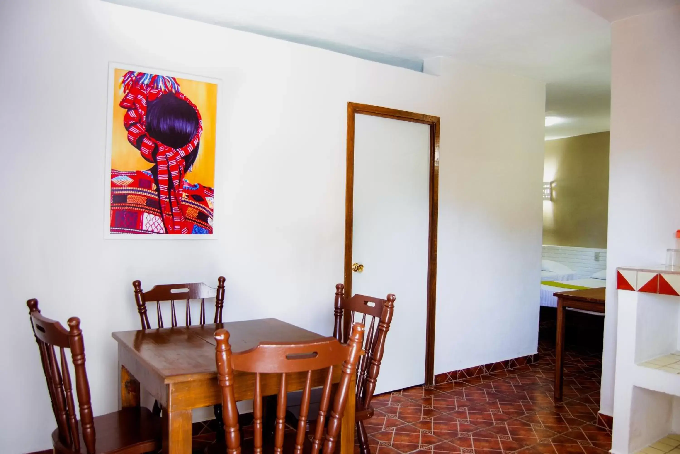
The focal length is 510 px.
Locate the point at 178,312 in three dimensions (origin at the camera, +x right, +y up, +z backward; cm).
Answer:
(-101, -53, -320)

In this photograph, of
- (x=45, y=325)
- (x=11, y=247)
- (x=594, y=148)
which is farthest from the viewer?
(x=594, y=148)

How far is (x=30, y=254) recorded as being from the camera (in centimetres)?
278

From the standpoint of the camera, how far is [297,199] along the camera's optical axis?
3.64m

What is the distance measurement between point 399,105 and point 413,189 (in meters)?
0.69

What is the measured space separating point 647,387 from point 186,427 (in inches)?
99.0

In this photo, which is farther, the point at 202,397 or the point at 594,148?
the point at 594,148

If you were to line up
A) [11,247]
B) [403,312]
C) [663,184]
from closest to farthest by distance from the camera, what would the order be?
[11,247] < [663,184] < [403,312]

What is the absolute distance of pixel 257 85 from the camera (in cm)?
345

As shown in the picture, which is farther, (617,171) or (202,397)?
(617,171)

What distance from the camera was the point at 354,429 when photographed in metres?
2.43

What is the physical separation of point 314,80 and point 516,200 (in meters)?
2.43

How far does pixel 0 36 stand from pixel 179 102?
948mm

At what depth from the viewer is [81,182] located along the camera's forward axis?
2.89 metres

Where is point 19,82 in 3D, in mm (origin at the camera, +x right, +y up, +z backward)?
(-1704, 769, -2730)

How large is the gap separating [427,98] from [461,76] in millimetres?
481

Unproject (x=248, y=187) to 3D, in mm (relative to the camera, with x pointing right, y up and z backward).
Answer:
(-608, 261, -3422)

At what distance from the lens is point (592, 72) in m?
4.79

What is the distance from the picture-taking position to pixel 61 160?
284 centimetres

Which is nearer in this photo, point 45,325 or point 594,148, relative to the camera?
point 45,325

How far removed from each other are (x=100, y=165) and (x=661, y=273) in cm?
325

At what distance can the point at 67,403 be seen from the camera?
6.23 feet

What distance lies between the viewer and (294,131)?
3.61 m
